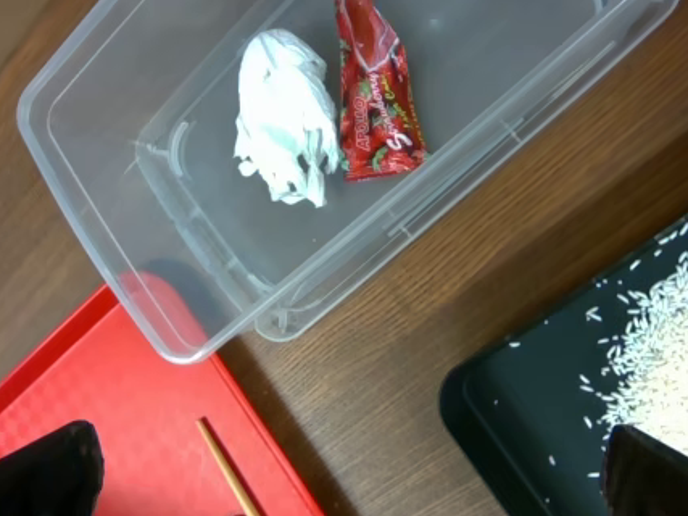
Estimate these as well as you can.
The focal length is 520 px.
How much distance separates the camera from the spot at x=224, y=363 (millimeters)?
It's 366 millimeters away.

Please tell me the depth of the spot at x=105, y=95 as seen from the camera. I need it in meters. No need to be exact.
It's about 0.31 meters away.

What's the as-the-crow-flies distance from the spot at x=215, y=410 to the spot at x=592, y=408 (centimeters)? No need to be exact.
24 centimeters

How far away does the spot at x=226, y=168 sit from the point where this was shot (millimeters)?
363 millimeters from the camera.

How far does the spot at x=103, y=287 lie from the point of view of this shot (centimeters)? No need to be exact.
The camera is 38 centimeters from the spot at x=103, y=287.

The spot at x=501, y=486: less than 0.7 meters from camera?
Yes.

